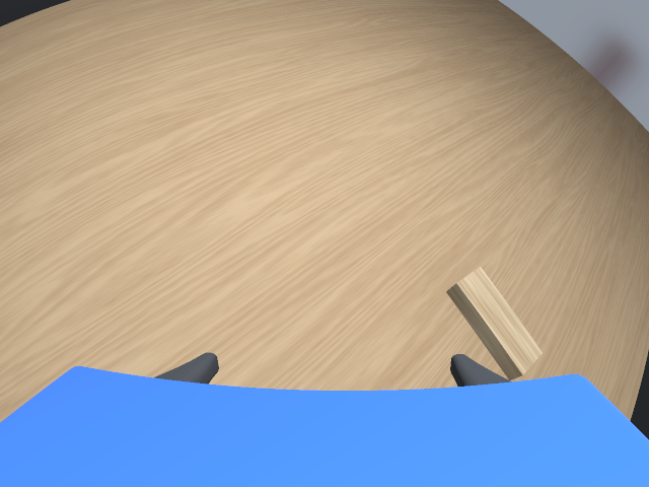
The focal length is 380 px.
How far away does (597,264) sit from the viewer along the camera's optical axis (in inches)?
16.92

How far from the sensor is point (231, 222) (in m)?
0.321

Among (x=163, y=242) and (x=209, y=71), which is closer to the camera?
(x=163, y=242)

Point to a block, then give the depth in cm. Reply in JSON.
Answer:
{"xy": [495, 324], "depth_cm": 31.1}

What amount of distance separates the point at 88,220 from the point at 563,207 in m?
0.575

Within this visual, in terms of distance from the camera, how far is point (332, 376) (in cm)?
27.4

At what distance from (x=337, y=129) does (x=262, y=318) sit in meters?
0.237

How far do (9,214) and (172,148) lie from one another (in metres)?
0.173

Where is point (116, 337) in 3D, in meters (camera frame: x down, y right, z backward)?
(0.067, -0.153, -0.246)

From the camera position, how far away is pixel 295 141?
391 mm

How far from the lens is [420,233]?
1.211 feet

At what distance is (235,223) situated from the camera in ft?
1.055

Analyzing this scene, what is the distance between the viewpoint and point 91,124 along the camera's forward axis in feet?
1.102

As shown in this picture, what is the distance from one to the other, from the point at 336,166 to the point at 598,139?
25.96 inches

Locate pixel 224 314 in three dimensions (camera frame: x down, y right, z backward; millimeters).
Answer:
(53, -76, -279)

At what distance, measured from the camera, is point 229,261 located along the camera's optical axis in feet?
0.992

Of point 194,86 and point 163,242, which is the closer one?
point 163,242

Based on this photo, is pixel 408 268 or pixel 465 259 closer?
pixel 408 268
